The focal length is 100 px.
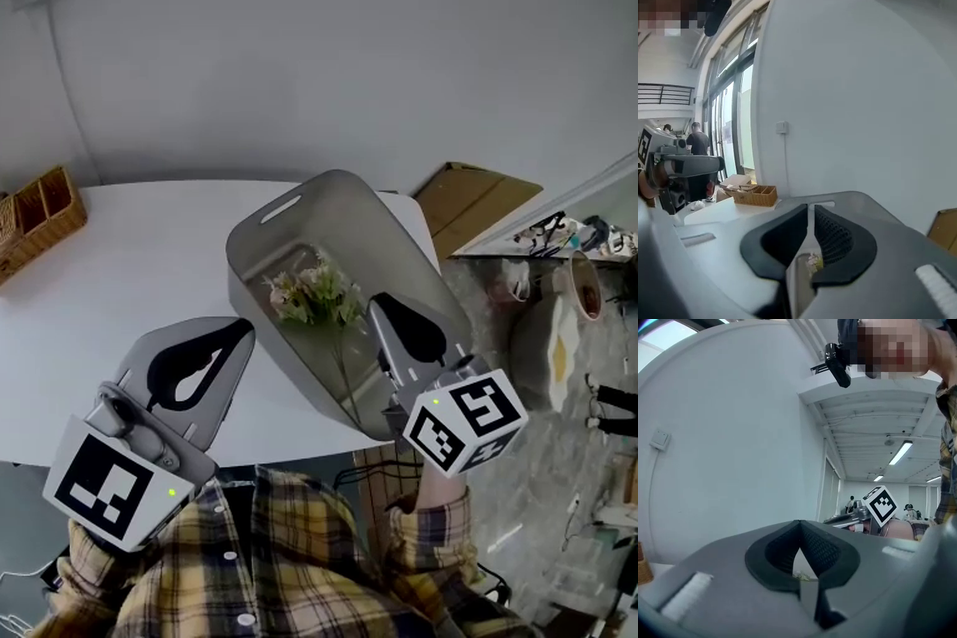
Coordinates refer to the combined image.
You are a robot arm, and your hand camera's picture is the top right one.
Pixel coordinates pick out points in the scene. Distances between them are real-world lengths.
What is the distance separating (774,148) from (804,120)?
0.33 metres

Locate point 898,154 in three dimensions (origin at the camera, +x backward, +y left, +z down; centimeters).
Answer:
(-39.3, -50.8, -1.8)

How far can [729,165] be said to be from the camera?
2.14 m

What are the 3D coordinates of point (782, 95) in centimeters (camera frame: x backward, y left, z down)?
(-70.7, 11.9, -46.9)

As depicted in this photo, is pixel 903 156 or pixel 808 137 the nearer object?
pixel 903 156

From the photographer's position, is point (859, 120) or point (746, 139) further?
point (746, 139)

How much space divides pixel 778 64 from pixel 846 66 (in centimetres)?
55.4

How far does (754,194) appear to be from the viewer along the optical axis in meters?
0.64

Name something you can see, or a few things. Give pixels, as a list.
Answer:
- blossom (813, 261)

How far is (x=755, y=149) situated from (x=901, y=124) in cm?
105.7

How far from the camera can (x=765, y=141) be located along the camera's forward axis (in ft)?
2.85

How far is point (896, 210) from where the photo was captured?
0.43m

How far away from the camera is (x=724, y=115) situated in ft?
6.46

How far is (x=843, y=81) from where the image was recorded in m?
0.47

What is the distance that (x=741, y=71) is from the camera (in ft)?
4.91

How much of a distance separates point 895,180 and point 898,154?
0.476ft

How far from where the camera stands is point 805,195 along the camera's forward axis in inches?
29.62

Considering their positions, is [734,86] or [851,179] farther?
[734,86]
